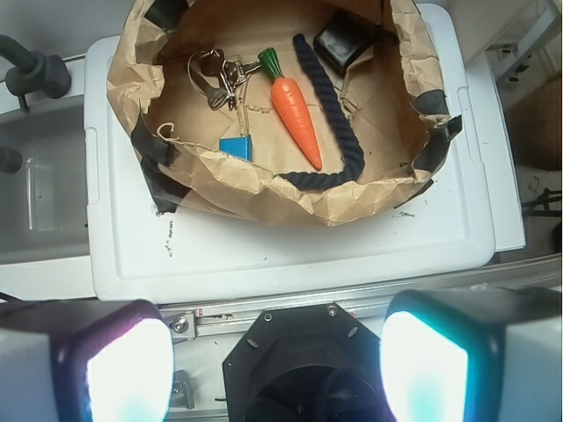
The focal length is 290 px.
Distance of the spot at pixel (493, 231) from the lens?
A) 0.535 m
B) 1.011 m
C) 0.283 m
C
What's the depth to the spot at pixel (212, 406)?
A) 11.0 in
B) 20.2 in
A
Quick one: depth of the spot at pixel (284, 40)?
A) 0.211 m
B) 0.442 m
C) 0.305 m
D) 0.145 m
C
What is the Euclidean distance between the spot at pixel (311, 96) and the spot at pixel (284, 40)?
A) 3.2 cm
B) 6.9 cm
B
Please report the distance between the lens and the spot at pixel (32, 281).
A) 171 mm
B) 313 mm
B
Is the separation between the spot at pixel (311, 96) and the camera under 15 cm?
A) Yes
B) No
B
